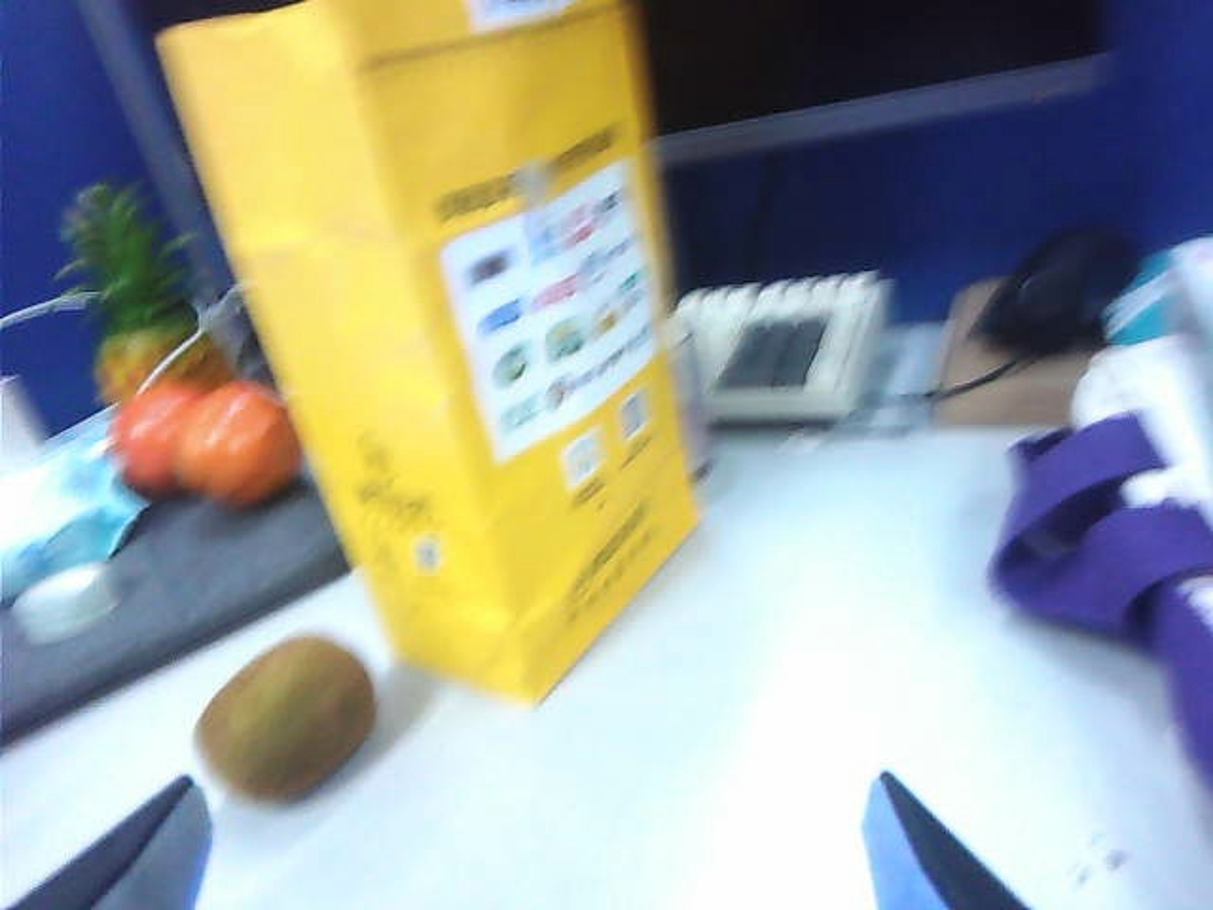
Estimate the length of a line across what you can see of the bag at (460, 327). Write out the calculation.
Physical span ≈ 17.4 cm
Endpoints: (281, 384), (661, 265)
Apparent span = √((661 − 281)² + (384 − 265)²) = 398 px
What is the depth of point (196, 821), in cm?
9.7
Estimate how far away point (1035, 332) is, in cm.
49.4
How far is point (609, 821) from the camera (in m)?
0.312
